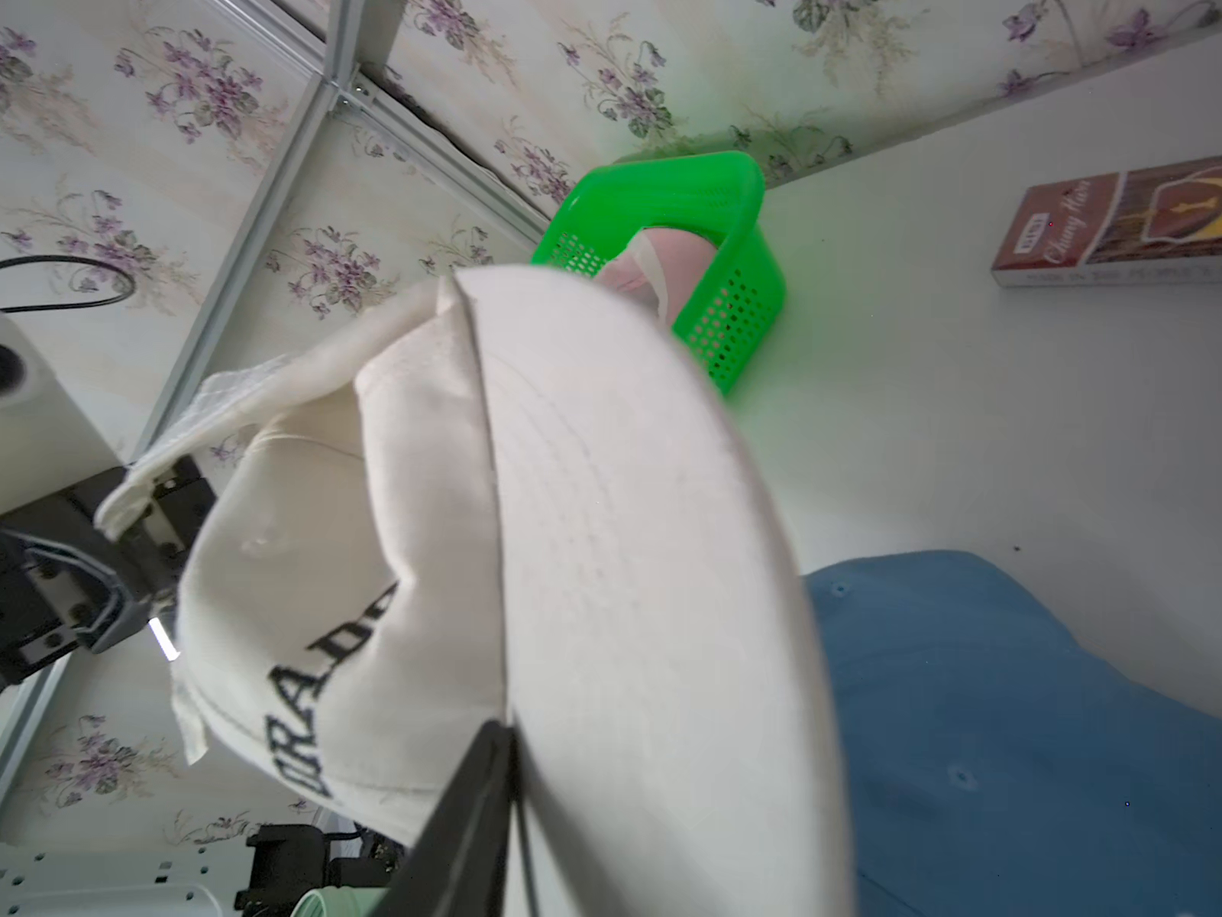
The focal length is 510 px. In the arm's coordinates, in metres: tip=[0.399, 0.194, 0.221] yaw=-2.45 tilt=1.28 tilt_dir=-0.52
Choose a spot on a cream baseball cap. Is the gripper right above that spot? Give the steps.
Cream baseball cap: at (489, 536)
Going straight down, the gripper lands at: (576, 748)
Offset right in the picture: about 0.000 m
Offset up in the picture: about 0.033 m
Picture right, in the arm's axes = (cos(yaw), sin(yaw)) = (cos(-2.45), sin(-2.45)) = (-0.770, -0.638)
Picture up, in the arm's axes = (-sin(yaw), cos(yaw)) = (0.638, -0.770)
Move = offset right * picture right + offset up * picture up = 0.000 * (-0.770, -0.638) + 0.033 * (0.638, -0.770) = (0.021, -0.025) m
New position = tip + move = (0.399, 0.194) + (0.021, -0.025) = (0.420, 0.169) m
Length of the move = sqrt(0.021^2 + (-0.025)^2) = 0.033 m
Lined up (within 0.02 m)? 0.033 >= 0.02, so no
